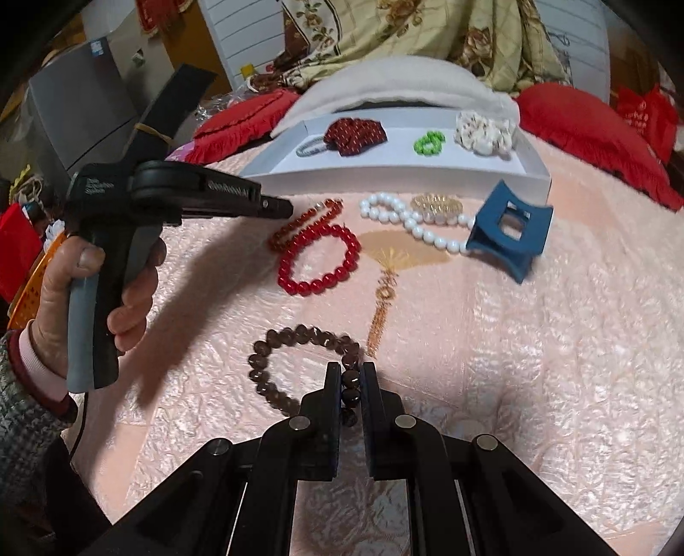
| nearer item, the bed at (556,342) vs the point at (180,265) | The bed at (556,342). |
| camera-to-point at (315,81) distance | 62.6 cm. |
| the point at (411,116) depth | 31.6 cm. |
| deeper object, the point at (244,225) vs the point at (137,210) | The point at (244,225). |
